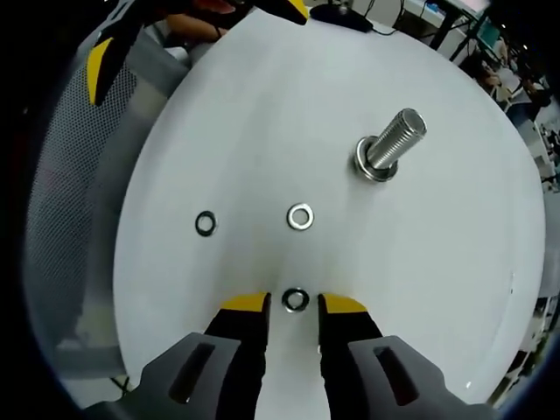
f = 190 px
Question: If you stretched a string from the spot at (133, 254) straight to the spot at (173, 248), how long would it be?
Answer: As the crow flies, the spot at (133, 254) to the spot at (173, 248) is 54 mm.

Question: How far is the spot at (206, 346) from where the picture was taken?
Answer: The spot at (206, 346) lies at roughly 51 mm from the camera.

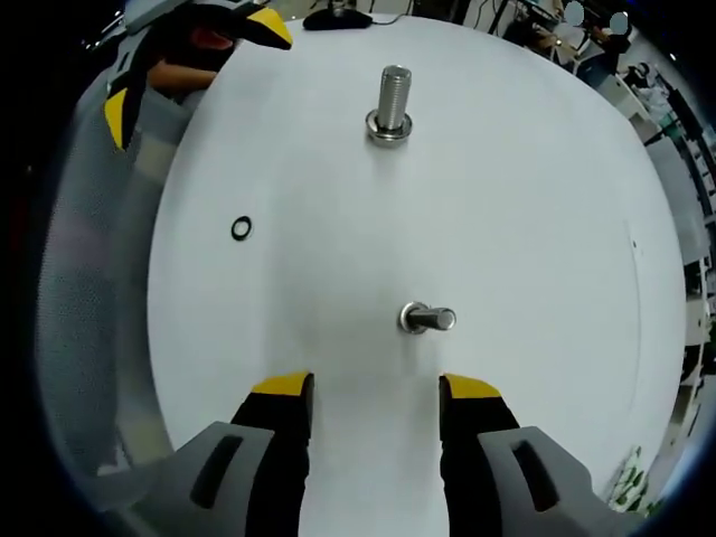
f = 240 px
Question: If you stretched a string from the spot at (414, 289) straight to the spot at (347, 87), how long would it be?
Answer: As the crow flies, the spot at (414, 289) to the spot at (347, 87) is 201 mm.

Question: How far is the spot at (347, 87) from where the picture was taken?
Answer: The spot at (347, 87) lies at roughly 181 mm from the camera.

